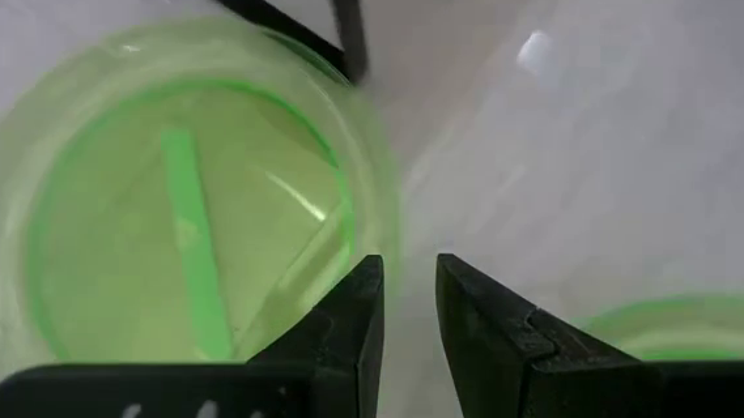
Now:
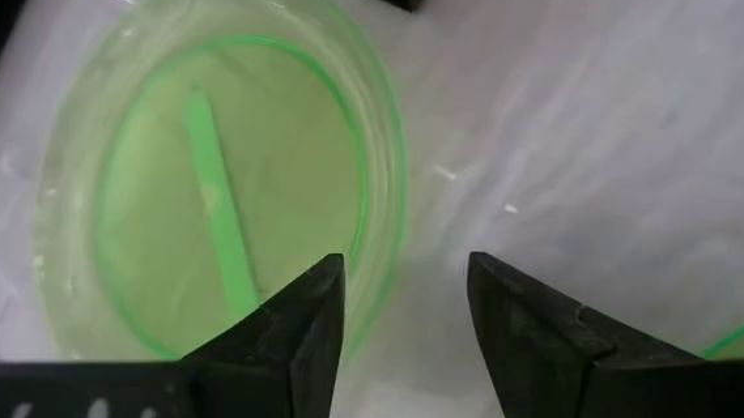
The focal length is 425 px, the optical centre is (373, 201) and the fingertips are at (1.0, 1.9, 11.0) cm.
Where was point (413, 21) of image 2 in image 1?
[353, 93]
